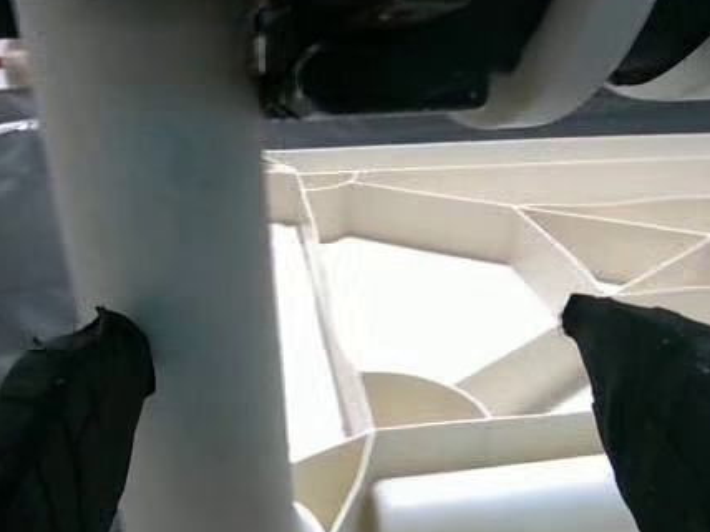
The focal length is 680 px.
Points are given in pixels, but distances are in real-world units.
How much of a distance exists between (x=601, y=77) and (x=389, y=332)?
8.26 inches

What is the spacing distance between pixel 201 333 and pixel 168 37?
4.3 cm

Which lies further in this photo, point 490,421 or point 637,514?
point 490,421

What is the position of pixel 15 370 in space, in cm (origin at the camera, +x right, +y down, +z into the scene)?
(-3.9, 1.2, 7.6)

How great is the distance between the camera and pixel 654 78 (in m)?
0.111

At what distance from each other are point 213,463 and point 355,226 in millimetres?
277

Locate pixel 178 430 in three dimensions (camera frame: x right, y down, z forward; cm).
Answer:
(-2.8, 2.6, 10.8)

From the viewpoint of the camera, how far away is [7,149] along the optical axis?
1.869ft

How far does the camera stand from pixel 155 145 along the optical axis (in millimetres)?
89

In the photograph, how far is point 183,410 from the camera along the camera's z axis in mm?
106

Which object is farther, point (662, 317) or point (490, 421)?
point (490, 421)

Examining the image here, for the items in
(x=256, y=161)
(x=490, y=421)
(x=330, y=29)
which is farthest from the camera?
(x=490, y=421)

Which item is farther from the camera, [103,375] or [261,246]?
[261,246]

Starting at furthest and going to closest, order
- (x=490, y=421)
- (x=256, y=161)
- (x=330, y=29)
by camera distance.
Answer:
(x=490, y=421) → (x=256, y=161) → (x=330, y=29)

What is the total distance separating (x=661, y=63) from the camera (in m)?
0.107

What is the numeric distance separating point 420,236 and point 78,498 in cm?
30.3

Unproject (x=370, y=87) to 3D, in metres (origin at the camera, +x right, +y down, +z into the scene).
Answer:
(0.002, -0.021, 0.080)

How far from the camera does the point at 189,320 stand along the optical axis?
101 millimetres

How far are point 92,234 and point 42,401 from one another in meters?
0.034

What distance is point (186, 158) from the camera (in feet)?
0.300

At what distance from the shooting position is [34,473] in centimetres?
6.3

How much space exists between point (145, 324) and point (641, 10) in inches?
3.09

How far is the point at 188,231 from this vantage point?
0.096 metres
